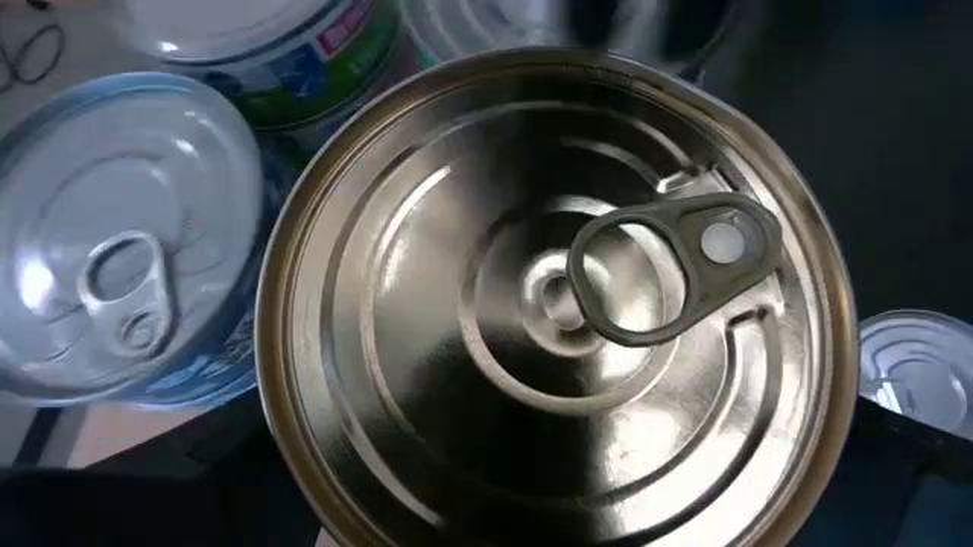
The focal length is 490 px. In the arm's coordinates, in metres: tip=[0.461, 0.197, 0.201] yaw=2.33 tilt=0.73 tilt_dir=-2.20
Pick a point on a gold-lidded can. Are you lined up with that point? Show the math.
Gold-lidded can: at (549, 304)
Spot straight below the gripper: (536, 363)
Offset right in the picture ≈ 0.005 m
Offset up in the picture ≈ 0.001 m
Picture right, in the arm's axes = (cos(yaw), sin(yaw)) = (cos(2.33), sin(2.33)) = (-0.688, 0.725)
Picture up, in the arm's axes = (-sin(yaw), cos(yaw)) = (-0.725, -0.688)
Move = offset right × picture right + offset up × picture up = 0.005 × (-0.688, 0.725) + 0.001 × (-0.725, -0.688) = (-0.004, 0.003) m
New position = tip + move = (0.461, 0.197) + (-0.004, 0.003) = (0.457, 0.200) m
Distance to move = √((-0.004)² + 0.003²) = 0.005 m
Lined up (within 0.02 m)? 0.005 < 0.02, so yes
